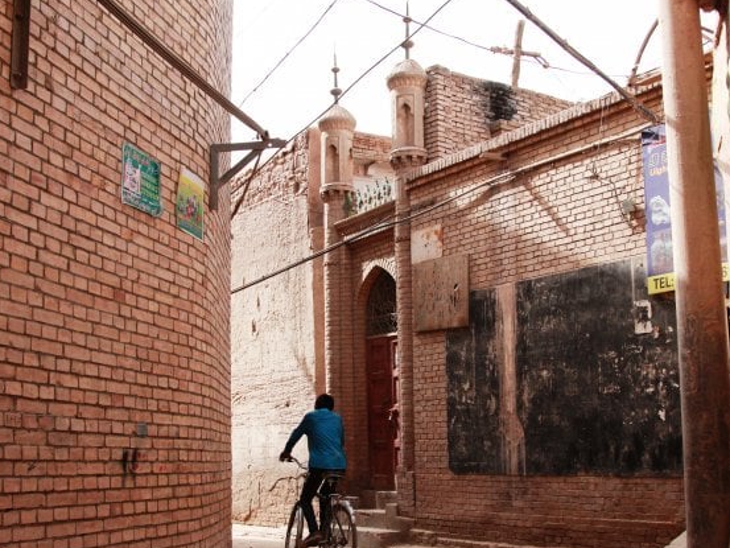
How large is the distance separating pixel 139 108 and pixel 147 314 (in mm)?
1287

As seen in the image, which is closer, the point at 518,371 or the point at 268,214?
the point at 518,371

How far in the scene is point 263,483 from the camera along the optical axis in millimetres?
16538

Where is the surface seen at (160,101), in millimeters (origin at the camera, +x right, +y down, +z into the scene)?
(-1337, -1129, 6062)

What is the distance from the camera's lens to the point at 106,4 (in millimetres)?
5039

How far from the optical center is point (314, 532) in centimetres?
886

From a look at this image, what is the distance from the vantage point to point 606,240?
10204mm

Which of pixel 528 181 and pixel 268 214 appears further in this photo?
pixel 268 214

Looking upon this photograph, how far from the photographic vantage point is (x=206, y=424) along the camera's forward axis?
6.52m

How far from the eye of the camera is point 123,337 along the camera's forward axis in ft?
17.6

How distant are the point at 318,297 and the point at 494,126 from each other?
4141 mm

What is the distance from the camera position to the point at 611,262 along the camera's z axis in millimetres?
10091

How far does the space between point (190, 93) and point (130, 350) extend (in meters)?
2.07

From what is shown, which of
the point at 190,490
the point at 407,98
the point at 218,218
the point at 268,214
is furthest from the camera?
the point at 268,214

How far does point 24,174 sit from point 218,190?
2496 mm

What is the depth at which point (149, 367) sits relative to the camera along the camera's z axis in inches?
222

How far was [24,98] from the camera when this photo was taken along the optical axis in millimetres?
4629

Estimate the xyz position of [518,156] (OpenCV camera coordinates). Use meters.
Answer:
(1.90, -1.46, 11.54)

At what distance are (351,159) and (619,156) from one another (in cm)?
688

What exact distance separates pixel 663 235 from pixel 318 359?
7386mm

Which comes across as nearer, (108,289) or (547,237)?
(108,289)

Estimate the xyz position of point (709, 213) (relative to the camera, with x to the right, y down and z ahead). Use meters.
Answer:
(2.23, -0.39, 6.01)

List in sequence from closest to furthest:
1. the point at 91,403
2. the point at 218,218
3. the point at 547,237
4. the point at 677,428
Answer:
1. the point at 91,403
2. the point at 218,218
3. the point at 677,428
4. the point at 547,237
